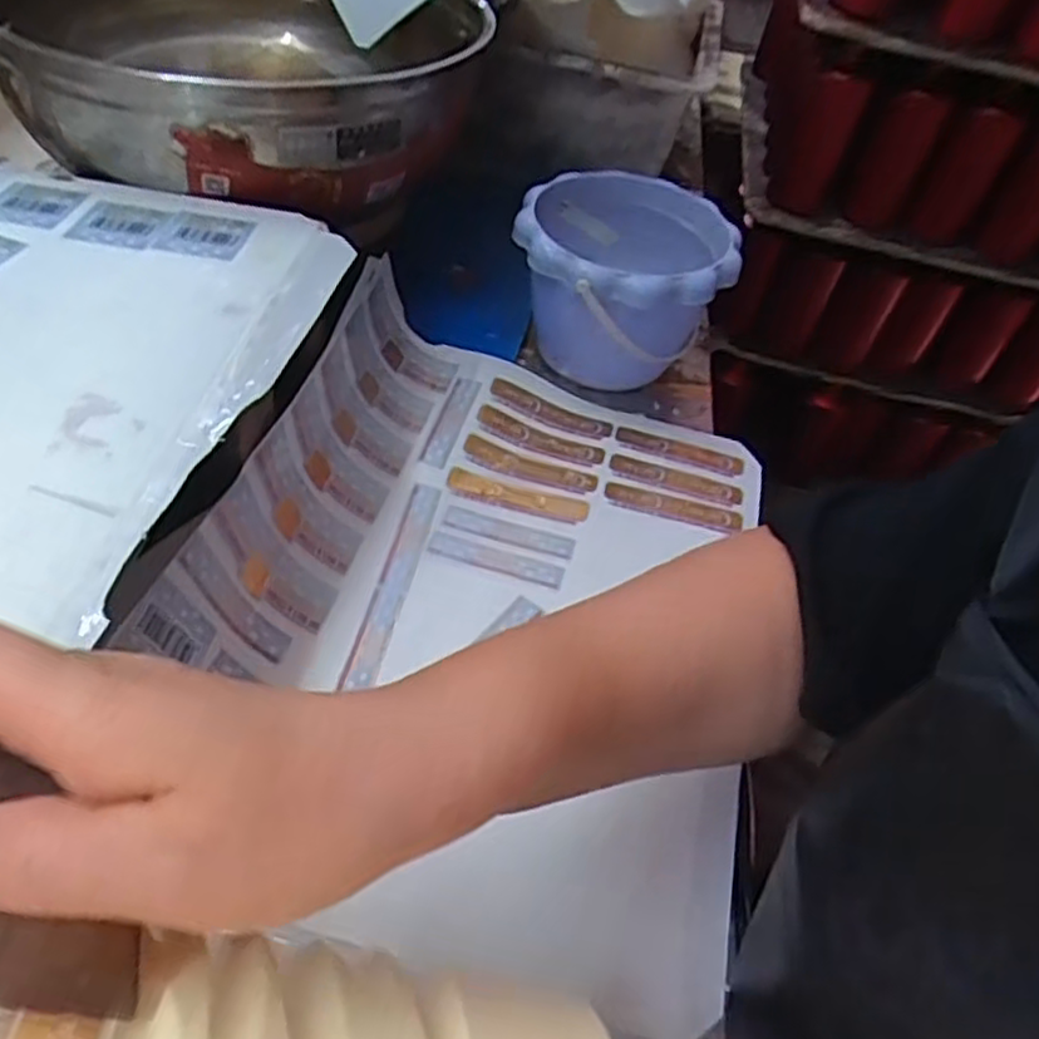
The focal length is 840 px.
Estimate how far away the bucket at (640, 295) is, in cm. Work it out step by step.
Opposite edges: (511, 236), (741, 236)
True size ≈ 17.0 cm
Size in the image = 741 - 511 = 230 px
Depth = focal length × true size / size in the image = 840 × 17.0 / 230 = 62.1 cm
